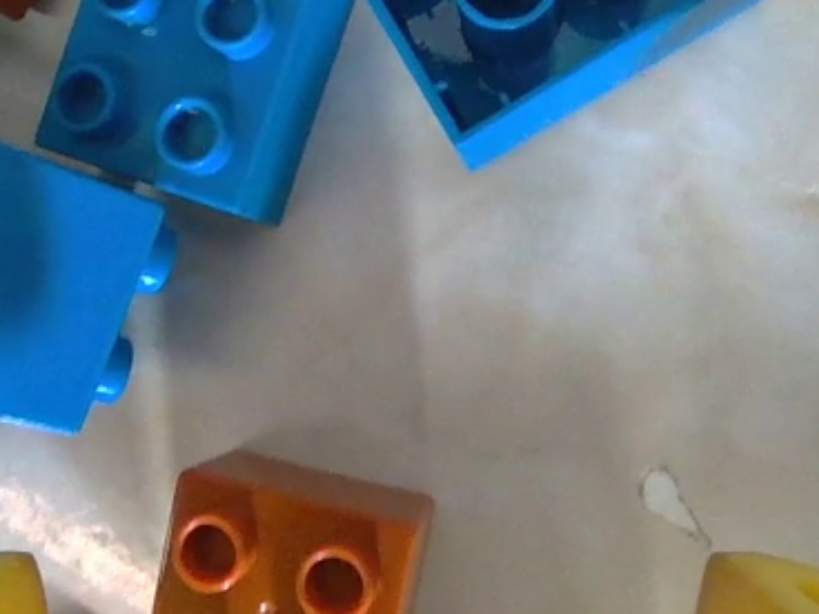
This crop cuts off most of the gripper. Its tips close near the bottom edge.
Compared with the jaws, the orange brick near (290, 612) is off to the left.
